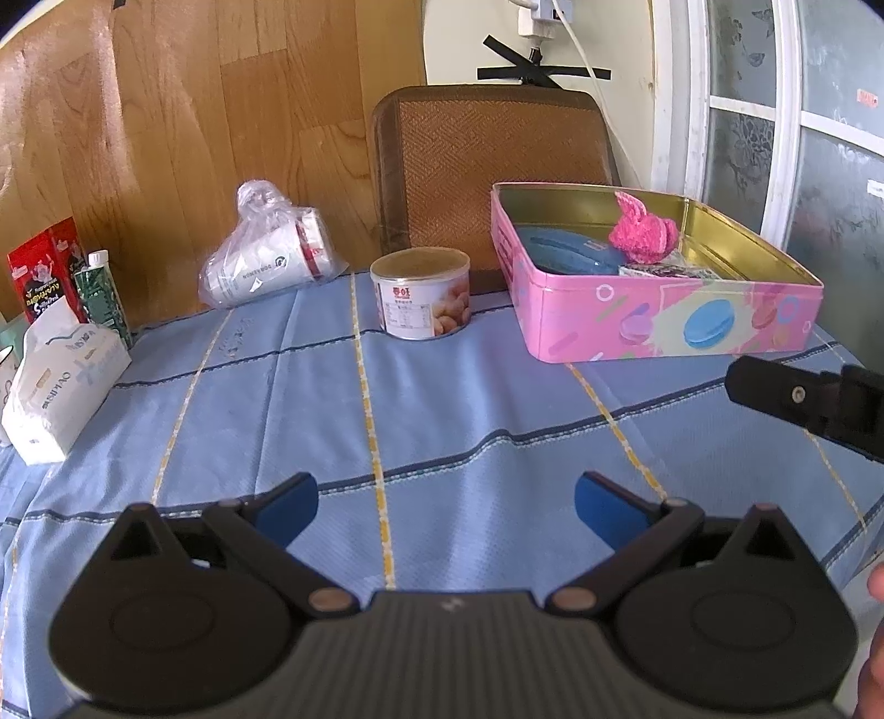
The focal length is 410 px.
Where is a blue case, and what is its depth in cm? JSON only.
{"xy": [575, 255], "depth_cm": 36.1}
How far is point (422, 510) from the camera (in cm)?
20.3
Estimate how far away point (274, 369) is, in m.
0.314
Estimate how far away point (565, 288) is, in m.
0.258
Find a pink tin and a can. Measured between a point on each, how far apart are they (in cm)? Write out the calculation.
Pink tin: pixel (663, 321), depth ≈ 27.0 cm
Can: pixel (420, 293), depth ≈ 30.8 cm
Difference in the image plane ≈ 18.0 cm
Depth difference = 30.8 - 27.0 = 3.8 cm
Distance = sqrt(difference in the image plane^2 + depth difference^2) = sqrt(18.0^2 + 3.8^2) = 18.4 cm
